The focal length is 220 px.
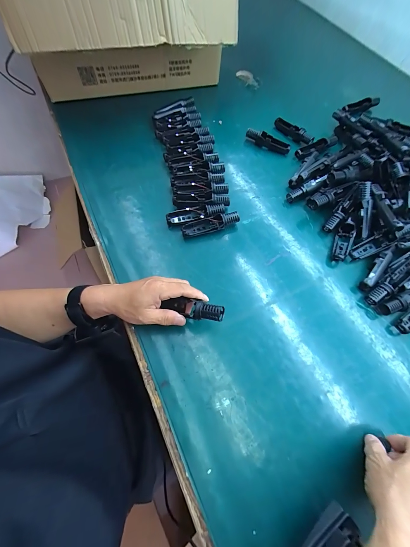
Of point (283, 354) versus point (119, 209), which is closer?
point (283, 354)

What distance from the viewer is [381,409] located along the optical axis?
345mm

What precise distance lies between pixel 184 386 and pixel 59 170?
1.582 meters

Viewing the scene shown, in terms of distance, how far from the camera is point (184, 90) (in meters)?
0.689

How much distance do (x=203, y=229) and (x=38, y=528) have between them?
43.6cm

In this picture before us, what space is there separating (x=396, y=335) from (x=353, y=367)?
0.381 feet

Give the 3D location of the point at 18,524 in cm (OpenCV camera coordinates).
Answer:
(-14.2, 19.1, 17.0)

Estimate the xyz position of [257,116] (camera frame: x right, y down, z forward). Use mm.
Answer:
(235, -704, 1002)

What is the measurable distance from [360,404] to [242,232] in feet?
1.177

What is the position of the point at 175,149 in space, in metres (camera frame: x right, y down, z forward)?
(-0.073, -0.305, 0.548)

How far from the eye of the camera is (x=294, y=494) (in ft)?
0.982

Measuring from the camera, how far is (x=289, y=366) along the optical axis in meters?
0.363

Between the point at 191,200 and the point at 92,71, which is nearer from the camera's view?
the point at 191,200

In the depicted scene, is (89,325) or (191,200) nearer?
(89,325)

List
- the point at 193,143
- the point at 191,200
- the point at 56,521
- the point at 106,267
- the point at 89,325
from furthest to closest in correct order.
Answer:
the point at 193,143 > the point at 191,200 > the point at 106,267 > the point at 89,325 > the point at 56,521

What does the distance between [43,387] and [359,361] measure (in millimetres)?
459

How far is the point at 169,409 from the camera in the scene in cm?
33.0

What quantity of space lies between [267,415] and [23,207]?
161.4 centimetres

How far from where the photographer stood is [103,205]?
1.655 feet

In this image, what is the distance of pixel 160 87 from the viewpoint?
0.689 m

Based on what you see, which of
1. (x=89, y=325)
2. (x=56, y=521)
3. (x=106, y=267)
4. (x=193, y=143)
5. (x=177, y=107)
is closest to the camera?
(x=56, y=521)

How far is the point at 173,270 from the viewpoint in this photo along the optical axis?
1.400 feet

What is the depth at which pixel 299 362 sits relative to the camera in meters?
0.367
